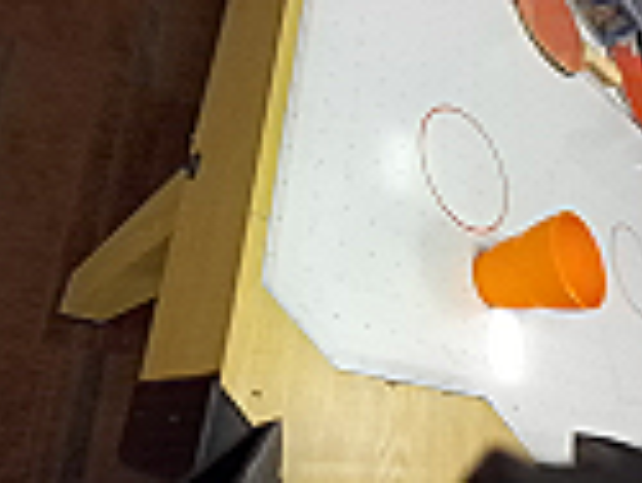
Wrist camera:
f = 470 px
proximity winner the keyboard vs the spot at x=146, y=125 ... no keyboard visible
the spot at x=197, y=146 distance from lens ... 39.8 cm
tipped orange plastic cup in frame ... 1
distance from the spot at x=454, y=197 to the spot at x=505, y=305 ... 10.2 cm
